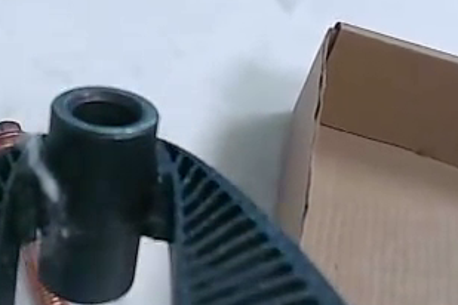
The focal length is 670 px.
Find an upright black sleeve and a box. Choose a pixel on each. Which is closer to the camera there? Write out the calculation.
Upright black sleeve: pixel (94, 202), depth ≈ 11.5 cm
Box: pixel (446, 210), depth ≈ 25.9 cm
Comparison: 11.5 < 25.9
Answer: upright black sleeve
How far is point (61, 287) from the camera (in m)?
0.124
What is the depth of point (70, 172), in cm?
11.5
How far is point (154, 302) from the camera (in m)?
0.216
